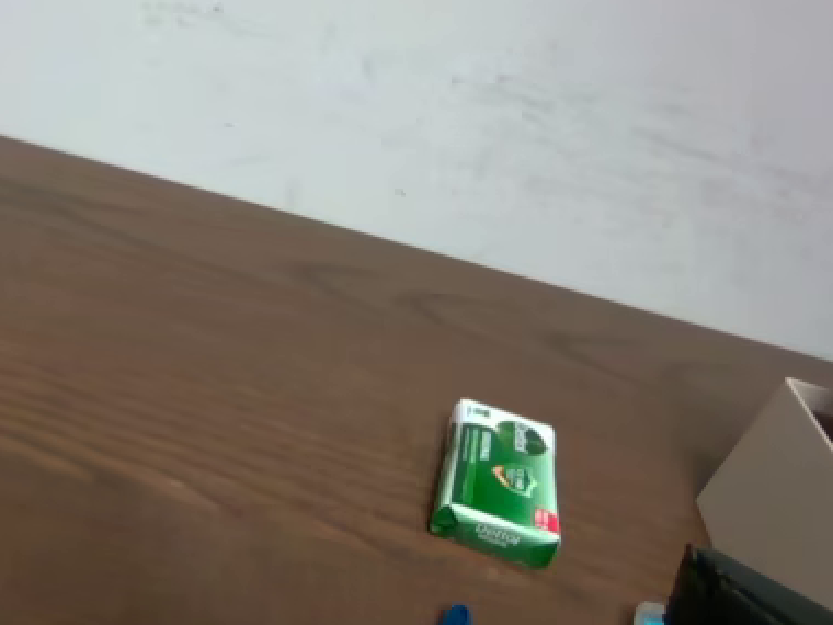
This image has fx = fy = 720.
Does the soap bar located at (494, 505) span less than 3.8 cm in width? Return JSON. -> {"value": false}
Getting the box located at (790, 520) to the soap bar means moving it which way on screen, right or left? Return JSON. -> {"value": "left"}
